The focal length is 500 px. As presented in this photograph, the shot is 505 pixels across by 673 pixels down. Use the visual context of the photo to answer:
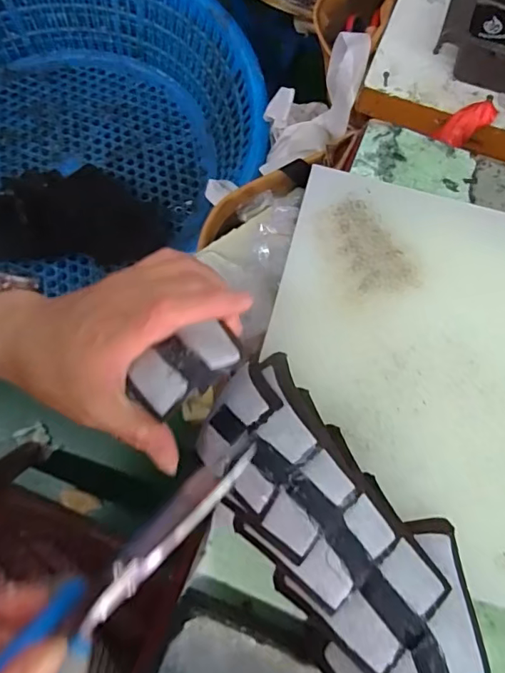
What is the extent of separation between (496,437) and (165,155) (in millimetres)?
570

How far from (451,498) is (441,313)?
11.4cm

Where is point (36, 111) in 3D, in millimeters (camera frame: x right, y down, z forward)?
(-309, -327, 712)

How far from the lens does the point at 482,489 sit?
0.31m

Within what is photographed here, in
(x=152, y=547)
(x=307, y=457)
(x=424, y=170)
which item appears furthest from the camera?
(x=424, y=170)

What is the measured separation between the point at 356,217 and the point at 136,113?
0.50m

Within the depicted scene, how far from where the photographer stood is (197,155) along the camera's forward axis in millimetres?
693

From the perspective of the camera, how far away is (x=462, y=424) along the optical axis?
318 millimetres

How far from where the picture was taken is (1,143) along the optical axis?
709 mm

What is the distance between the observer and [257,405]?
0.936 ft

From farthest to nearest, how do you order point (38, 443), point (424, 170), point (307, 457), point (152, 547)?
point (38, 443), point (424, 170), point (307, 457), point (152, 547)

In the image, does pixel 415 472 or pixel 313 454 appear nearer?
pixel 313 454

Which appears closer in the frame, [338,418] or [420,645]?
[420,645]

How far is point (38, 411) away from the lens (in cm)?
110.7

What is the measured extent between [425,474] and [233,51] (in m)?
0.54

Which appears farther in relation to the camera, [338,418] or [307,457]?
[338,418]

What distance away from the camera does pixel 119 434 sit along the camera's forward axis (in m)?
0.28

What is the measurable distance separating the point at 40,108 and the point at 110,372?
2.012ft

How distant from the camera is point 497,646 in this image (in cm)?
31.4

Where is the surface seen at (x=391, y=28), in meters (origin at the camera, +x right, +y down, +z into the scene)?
(0.131, -0.288, 0.420)

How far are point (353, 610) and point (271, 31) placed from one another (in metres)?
1.37

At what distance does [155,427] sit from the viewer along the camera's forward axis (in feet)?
0.89

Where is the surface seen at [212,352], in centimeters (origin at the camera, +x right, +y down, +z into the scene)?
(-1.9, 0.6, 26.4)
